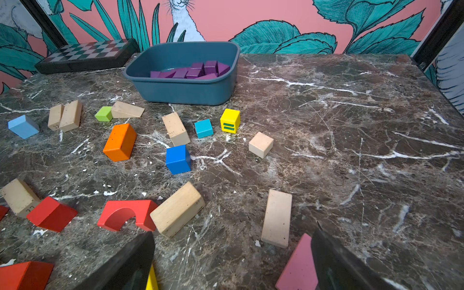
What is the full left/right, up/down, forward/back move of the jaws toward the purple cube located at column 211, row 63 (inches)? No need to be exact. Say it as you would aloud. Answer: left by two inches, up by three inches and forward by fifteen inches
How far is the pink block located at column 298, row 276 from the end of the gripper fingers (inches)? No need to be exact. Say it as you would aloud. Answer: five inches
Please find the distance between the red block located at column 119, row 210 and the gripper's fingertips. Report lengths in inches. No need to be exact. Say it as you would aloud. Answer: seven inches
